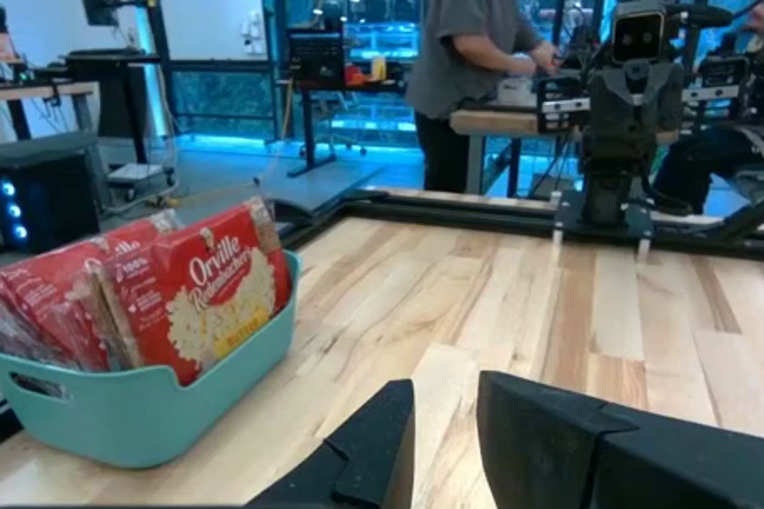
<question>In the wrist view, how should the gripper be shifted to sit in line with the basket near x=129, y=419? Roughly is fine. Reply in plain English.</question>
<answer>16 centimetres to the left and 11 centimetres down to line up with the basket.</answer>
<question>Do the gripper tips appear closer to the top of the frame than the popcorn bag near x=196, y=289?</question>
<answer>No.</answer>
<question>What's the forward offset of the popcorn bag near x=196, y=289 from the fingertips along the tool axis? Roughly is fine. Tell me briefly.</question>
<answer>Around 23 centimetres forward.</answer>
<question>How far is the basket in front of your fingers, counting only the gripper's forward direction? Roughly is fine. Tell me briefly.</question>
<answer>I'd say 16 centimetres.</answer>
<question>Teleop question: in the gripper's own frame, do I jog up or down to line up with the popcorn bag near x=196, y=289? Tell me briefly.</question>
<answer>You'd move down.</answer>
